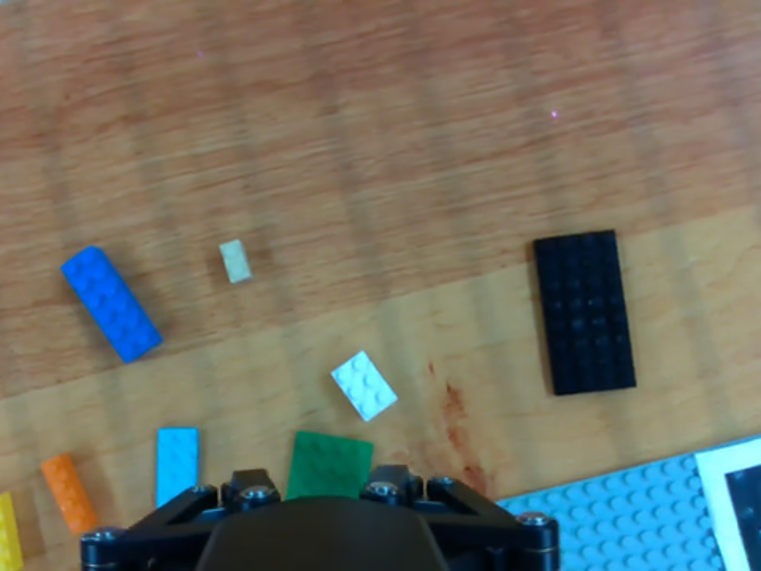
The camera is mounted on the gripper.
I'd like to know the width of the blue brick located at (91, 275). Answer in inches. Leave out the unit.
0.7
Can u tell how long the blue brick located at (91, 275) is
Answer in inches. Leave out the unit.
1.9
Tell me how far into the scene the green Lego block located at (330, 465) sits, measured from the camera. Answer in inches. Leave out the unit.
11.3
